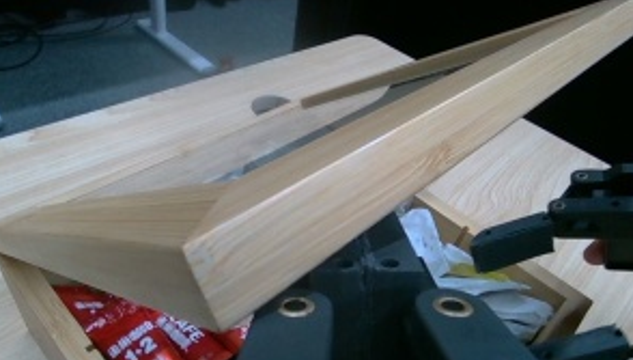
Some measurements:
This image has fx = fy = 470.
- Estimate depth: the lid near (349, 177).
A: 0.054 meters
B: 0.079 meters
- B: 0.079 meters
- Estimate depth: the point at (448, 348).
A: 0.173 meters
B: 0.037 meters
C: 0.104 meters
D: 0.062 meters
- D: 0.062 meters
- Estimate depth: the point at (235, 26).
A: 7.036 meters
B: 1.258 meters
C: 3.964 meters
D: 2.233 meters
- D: 2.233 meters
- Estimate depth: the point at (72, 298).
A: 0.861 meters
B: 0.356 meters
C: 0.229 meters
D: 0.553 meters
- C: 0.229 meters
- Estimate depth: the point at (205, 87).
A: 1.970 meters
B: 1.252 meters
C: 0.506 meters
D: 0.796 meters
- C: 0.506 meters
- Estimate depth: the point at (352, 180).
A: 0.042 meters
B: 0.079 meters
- B: 0.079 meters
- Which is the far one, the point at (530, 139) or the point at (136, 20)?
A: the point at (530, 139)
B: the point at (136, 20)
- B: the point at (136, 20)
